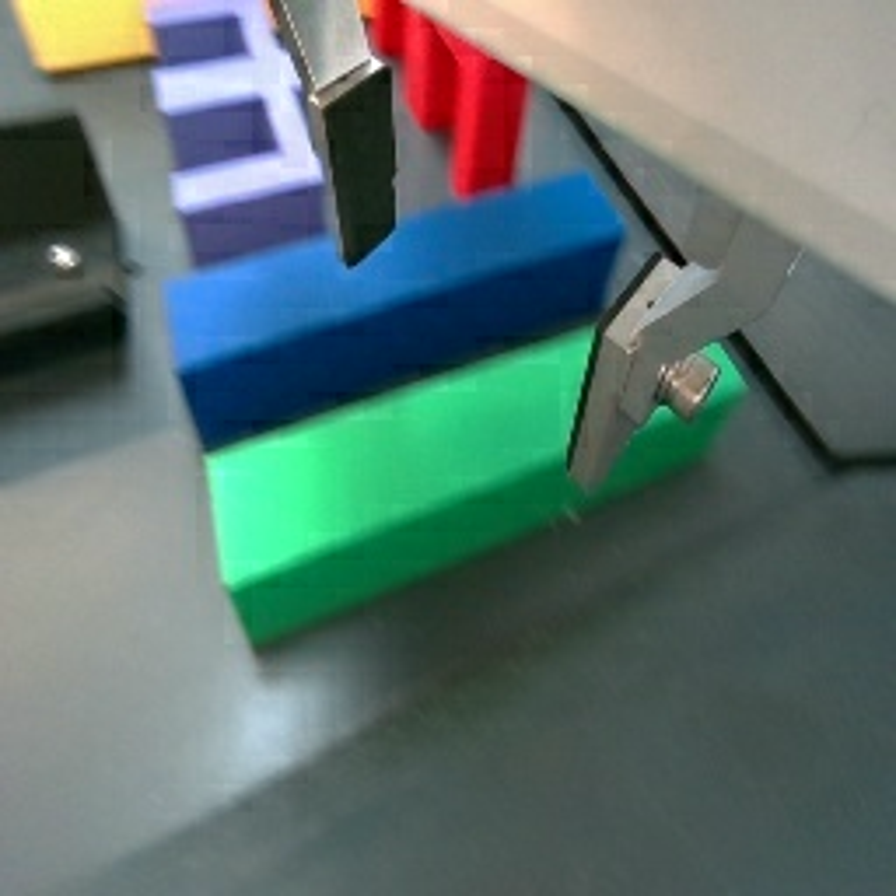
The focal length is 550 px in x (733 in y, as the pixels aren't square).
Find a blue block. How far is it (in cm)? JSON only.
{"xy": [267, 341], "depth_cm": 20.5}
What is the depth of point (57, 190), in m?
0.256
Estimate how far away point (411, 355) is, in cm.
24.3
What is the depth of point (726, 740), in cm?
13.6
